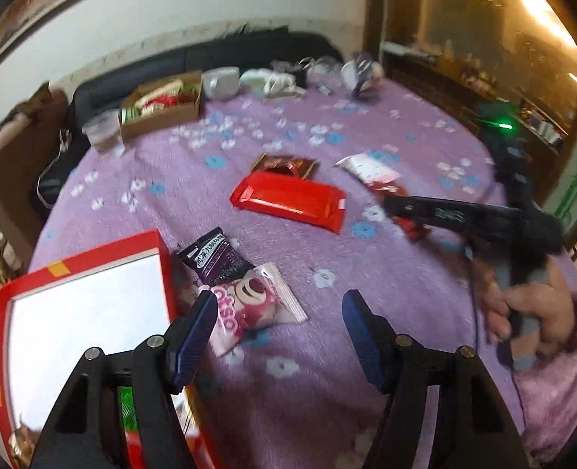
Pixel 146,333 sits 13.9 cm from the camera.
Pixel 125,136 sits 33.8 cm from the camera.
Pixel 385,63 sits 112.8 cm from the camera.
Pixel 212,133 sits 33.4 cm from the camera.
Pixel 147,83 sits 96.8 cm from the camera.
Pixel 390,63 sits 108.2 cm from the camera.
